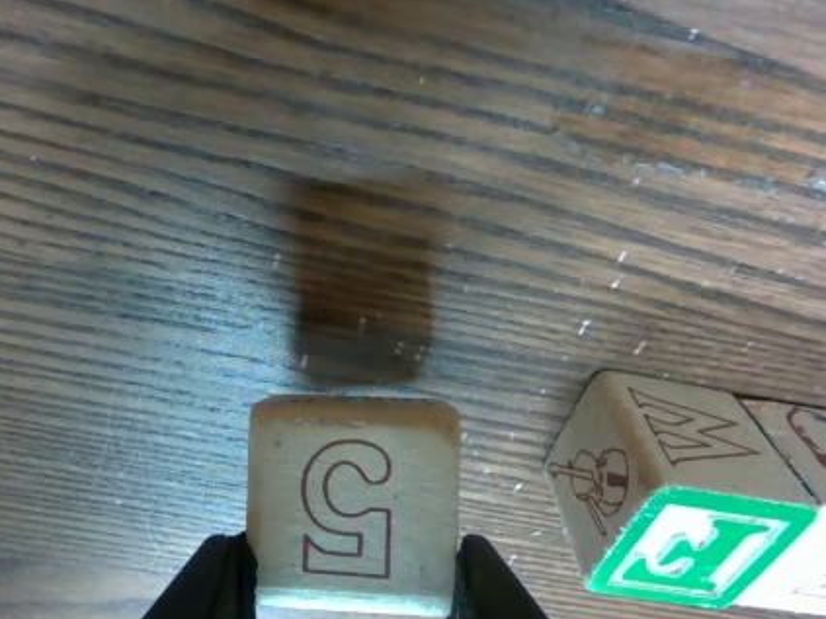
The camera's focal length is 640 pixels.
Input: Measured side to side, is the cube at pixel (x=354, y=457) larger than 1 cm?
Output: Yep.
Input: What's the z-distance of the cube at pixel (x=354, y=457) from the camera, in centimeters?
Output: 9.2 cm.
